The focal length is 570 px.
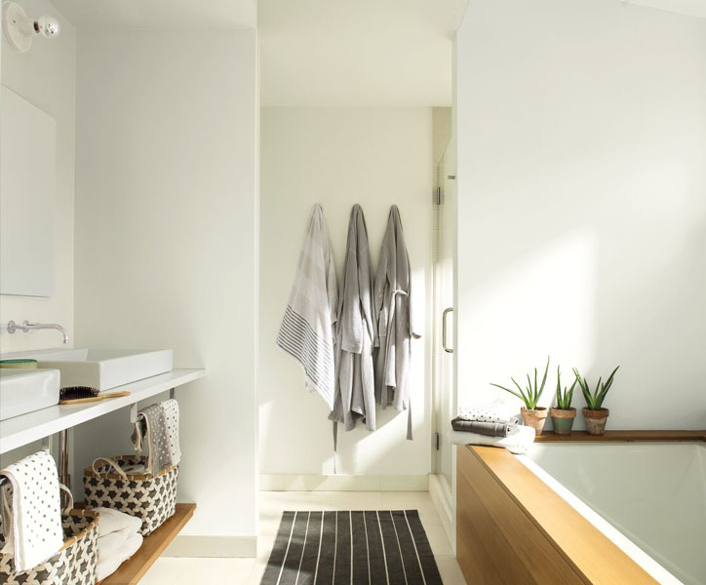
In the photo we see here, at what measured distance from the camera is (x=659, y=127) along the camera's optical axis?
248 centimetres

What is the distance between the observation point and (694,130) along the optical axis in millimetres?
2486

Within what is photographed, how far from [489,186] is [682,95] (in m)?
0.94

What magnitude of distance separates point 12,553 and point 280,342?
1.84m

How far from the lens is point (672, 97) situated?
8.15ft

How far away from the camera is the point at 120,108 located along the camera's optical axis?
245cm

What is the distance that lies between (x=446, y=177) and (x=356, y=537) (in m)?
1.92

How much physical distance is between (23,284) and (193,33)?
1265mm

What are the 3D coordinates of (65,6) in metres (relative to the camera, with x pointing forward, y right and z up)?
(2.27, -1.15, 1.14)

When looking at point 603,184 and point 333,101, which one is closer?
point 603,184

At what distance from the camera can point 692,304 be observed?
2473 mm

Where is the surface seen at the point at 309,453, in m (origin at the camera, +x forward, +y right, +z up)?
(3.37, -0.26, -0.95)

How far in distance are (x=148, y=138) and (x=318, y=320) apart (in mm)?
1246

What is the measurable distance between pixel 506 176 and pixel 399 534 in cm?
173

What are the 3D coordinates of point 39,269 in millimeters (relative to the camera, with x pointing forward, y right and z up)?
(2150, -1184, 87)

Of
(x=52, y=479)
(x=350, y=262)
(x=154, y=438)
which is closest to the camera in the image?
(x=52, y=479)

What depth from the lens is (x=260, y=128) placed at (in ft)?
11.1

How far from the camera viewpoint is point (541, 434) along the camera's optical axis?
2324mm

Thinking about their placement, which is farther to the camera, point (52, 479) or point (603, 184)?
point (603, 184)

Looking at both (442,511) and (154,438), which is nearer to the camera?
(154,438)

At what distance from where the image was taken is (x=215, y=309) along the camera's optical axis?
247cm

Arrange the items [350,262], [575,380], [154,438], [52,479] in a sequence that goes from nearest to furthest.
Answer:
1. [52,479]
2. [154,438]
3. [575,380]
4. [350,262]

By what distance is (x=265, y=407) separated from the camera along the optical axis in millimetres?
3381
